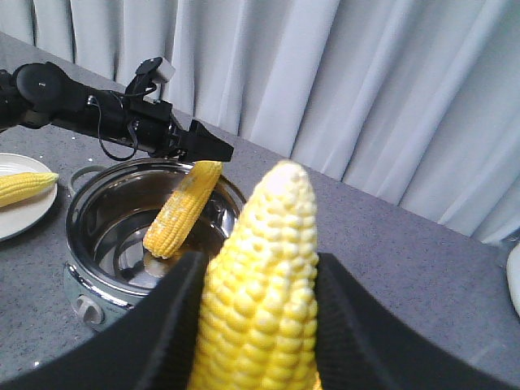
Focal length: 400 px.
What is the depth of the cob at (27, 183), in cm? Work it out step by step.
True size ≈ 3.9 cm
Edges: (26, 172), (30, 197)
Size in the image = √((30 - 26)² + (197 - 172)²) = 25 px
Depth = focal length × true size / size in the image = 400 × 3.9 / 25 = 62.4 cm
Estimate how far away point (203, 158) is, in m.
0.51
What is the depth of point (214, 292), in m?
0.10
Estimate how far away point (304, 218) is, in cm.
10.7
